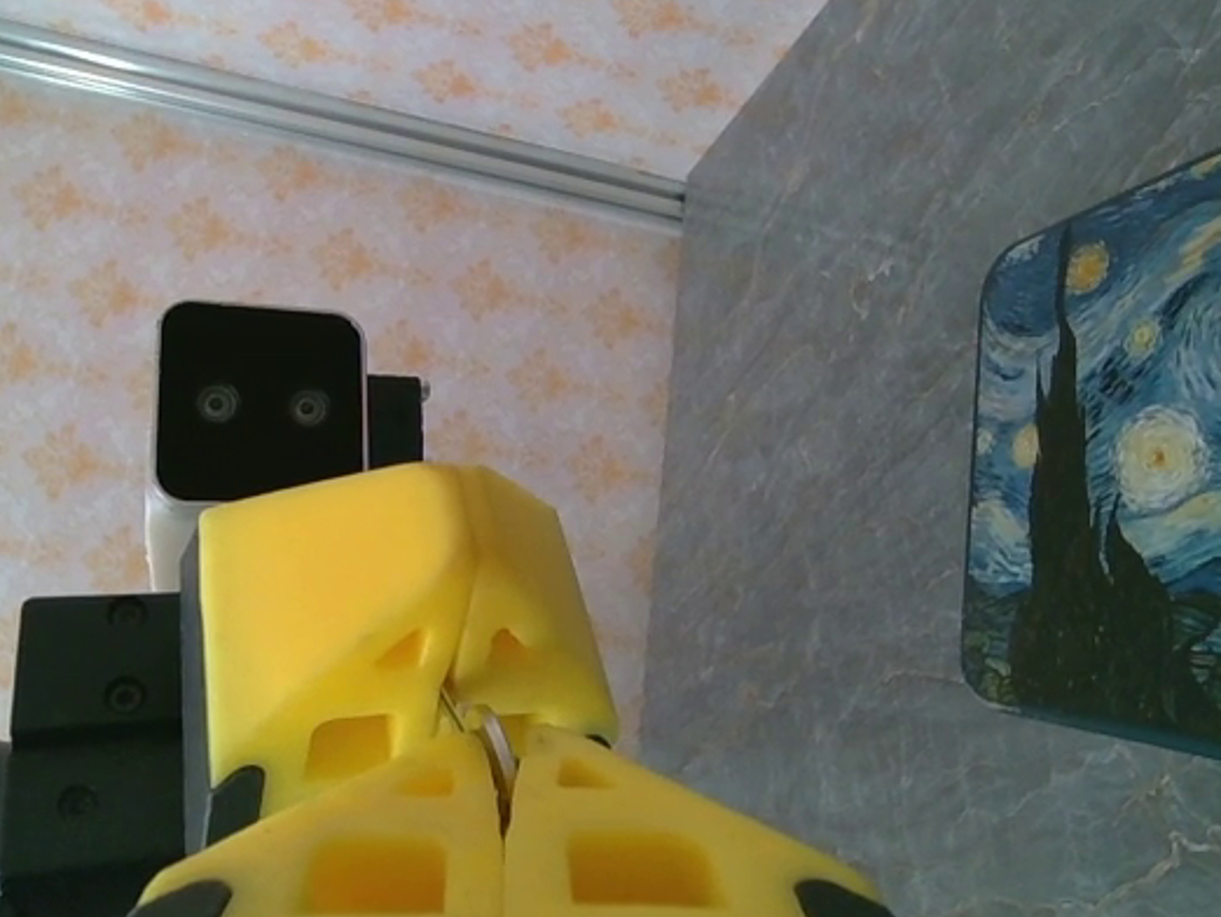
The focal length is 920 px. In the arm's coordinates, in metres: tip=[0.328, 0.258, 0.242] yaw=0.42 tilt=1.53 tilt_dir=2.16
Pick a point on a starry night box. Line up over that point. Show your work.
Starry night box: pixel (1105, 588)
Spot straight below the gripper: (513, 778)
Error right in the image ≈ -0.030 m (measured in the arm's xy plane; from this camera angle, the point appears right of the landing spot)
Error up in the image ≈ 0.092 m
Image right, in the arm's axes = (cos(yaw), sin(yaw)) = (cos(0.42), sin(0.42)) = (0.913, 0.408)
Image up, in the arm's axes = (-sin(yaw), cos(yaw)) = (-0.408, 0.913)
Move = error right × image right + error up × image up = -0.030 × (0.913, 0.408) + 0.092 × (-0.408, 0.913) = (-0.065, 0.072) m
Target = tip + move = (0.328, 0.258) + (-0.065, 0.072) = (0.263, 0.330) m
Length of the move = √((-0.065)² + 0.072²) = 0.097 m
Lined up before moving (within 0.02 m)? 0.097 ≥ 0.02, so no
